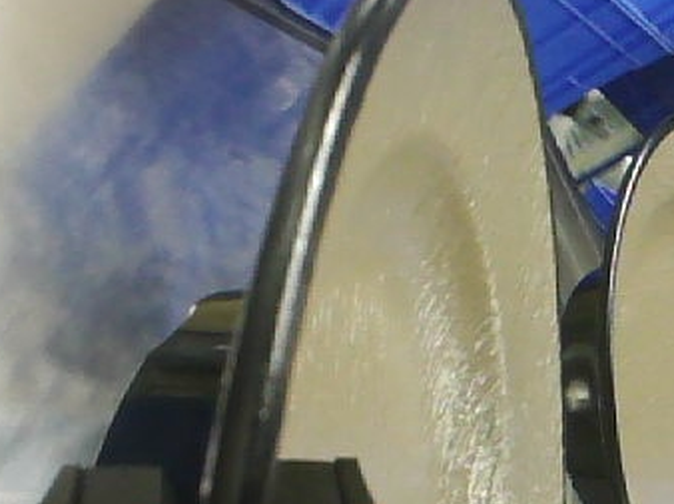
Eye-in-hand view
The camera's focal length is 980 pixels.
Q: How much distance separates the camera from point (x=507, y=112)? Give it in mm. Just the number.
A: 206
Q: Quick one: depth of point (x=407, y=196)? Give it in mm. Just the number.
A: 182
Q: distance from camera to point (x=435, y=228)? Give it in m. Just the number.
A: 0.196
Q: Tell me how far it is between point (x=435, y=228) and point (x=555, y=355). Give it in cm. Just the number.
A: 6.2
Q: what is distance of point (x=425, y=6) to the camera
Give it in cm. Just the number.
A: 14.4
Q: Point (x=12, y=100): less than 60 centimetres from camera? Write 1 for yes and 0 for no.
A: 1
